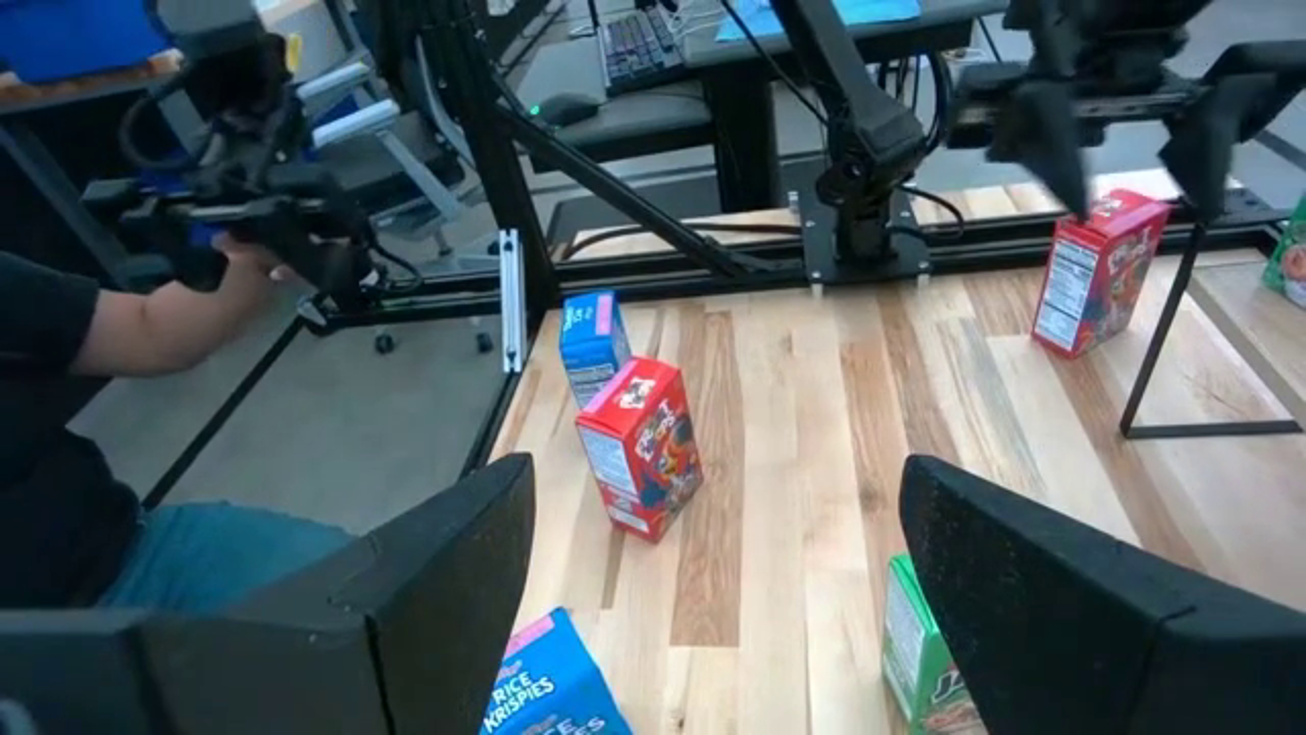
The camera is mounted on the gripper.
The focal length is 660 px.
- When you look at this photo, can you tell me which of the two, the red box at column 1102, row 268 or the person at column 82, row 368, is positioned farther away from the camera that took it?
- The person, it's more distant.
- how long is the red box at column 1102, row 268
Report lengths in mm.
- Best guess, 142 millimetres.
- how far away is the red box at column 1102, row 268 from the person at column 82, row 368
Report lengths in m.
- roughly 0.885 metres
